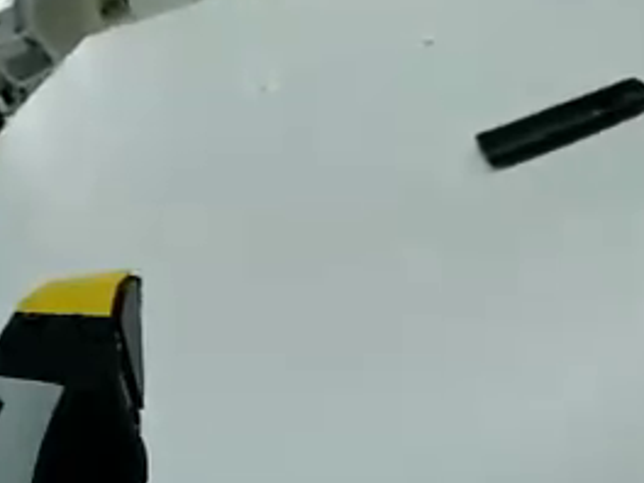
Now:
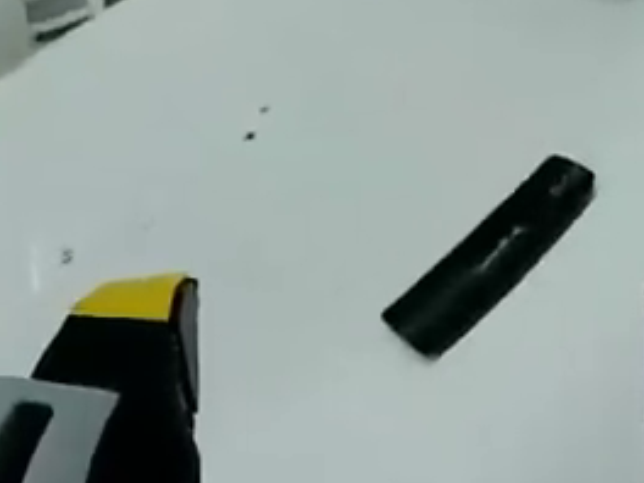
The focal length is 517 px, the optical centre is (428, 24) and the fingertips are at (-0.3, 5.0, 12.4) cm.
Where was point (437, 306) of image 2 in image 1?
[519, 137]
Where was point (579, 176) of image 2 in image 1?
out of view
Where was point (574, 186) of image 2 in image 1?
[641, 99]
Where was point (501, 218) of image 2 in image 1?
[584, 102]
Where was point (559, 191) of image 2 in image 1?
[630, 98]
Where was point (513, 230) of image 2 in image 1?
[591, 111]
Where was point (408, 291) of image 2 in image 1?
[502, 127]
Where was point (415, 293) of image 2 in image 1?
[507, 129]
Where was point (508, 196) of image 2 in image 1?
[593, 91]
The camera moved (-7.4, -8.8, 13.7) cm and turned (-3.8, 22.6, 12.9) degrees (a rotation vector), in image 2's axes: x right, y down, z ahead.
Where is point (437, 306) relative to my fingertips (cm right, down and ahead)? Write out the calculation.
In image 1: (519, 137)
Lens distortion: too large to triangulate
Depth by eye ~ 24.6 cm
Right of the camera ~ 0.5 cm
Down from the camera ~ 15.0 cm
From the fingertips = (right, down, depth) - fingertips = (0.5, 15.0, 24.6) - (-0.3, 5.0, 12.4) = (0.8, 10.0, 12.2) cm
Would closing now pinch that exact spot? no
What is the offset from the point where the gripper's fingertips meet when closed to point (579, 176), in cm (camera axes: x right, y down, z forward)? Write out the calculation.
In image 1: out of view, so can't triangulate
Depth by eye ~ 29.8 cm
Right of the camera ~ 9.3 cm
Down from the camera ~ 9.3 cm
From the fingertips = (right, down, depth) - fingertips = (9.3, 9.3, 29.8) - (-0.3, 5.0, 12.4) = (9.6, 4.3, 17.4) cm
Would closing now pinch that exact spot? no
